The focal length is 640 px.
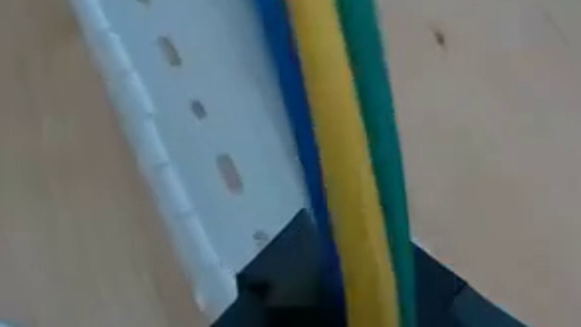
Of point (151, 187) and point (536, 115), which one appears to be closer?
point (151, 187)

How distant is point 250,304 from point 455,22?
0.738 ft

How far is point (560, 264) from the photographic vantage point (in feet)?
0.756

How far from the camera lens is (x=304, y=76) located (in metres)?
0.066

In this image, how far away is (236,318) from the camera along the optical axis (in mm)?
68

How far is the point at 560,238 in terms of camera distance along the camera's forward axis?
234 millimetres

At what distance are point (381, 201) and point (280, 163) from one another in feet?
0.516

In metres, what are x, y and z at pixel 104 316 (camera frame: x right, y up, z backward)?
(-0.058, -0.047, -0.201)

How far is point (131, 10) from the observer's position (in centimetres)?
24.1

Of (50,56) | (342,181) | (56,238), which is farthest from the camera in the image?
(50,56)

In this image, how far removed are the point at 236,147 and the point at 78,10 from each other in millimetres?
83

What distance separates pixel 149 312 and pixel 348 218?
0.152 metres

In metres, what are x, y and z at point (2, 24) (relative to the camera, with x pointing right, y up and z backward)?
(-0.111, 0.053, -0.240)

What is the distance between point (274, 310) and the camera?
6.9 cm

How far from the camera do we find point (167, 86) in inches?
9.11

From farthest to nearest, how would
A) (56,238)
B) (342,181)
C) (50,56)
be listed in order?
(50,56) → (56,238) → (342,181)

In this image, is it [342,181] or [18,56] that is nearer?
[342,181]

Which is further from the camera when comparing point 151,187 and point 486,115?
point 486,115

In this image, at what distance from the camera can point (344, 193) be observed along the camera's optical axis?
6.6 cm

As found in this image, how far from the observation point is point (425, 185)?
0.236m

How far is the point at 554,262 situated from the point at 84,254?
6.32 inches

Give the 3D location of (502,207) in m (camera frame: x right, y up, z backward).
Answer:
(0.076, -0.015, -0.237)

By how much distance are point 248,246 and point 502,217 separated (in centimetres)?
9.3
